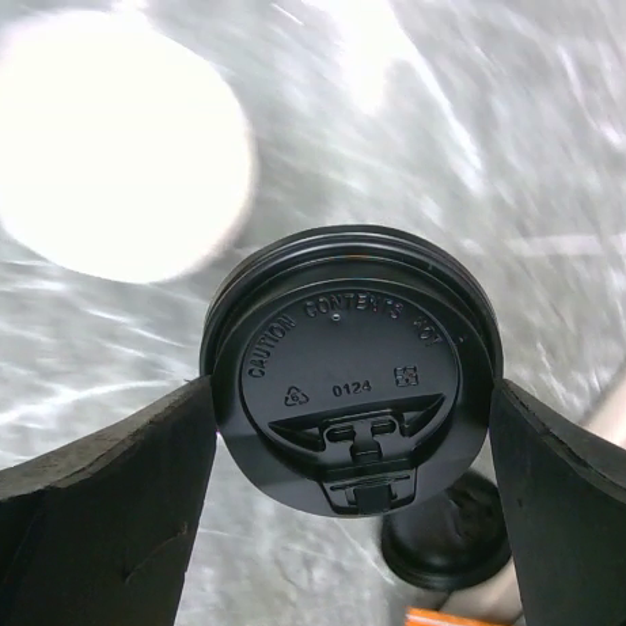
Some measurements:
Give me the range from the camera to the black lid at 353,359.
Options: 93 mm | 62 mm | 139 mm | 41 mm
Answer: 139 mm
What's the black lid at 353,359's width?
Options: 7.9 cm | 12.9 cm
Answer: 7.9 cm
